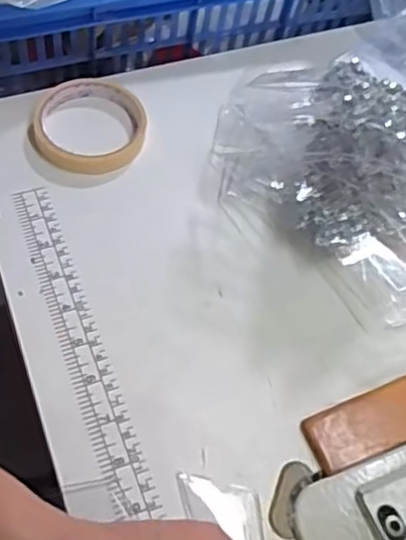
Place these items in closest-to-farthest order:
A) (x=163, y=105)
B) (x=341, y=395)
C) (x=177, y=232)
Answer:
(x=341, y=395) → (x=177, y=232) → (x=163, y=105)

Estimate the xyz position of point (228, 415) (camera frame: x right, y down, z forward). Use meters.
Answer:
(0.013, 0.085, 0.420)

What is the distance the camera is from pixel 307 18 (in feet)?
2.082

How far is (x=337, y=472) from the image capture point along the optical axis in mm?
410

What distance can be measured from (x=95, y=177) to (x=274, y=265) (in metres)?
0.146

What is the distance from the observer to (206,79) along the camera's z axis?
0.564 metres

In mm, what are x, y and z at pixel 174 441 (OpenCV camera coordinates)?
(-18, 98, 407)

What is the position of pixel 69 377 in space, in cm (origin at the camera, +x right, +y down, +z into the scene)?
(-8.3, 6.5, 41.5)

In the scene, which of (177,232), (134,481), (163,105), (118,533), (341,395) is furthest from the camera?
(163,105)

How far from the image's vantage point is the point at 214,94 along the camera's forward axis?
556mm

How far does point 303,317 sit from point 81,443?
0.167m

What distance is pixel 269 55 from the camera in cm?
59.2

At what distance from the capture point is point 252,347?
0.447 m

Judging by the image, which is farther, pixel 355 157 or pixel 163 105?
pixel 163 105

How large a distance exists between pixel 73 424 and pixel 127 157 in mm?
200

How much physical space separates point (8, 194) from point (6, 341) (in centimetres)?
70.5

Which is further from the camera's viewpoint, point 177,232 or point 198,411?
point 177,232

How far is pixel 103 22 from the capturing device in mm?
555

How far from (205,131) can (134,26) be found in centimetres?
13.3

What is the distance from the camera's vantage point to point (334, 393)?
0.438 metres

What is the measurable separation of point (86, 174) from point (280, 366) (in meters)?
0.195

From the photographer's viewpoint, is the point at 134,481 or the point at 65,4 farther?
the point at 65,4

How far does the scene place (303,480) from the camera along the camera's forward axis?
40.9 centimetres
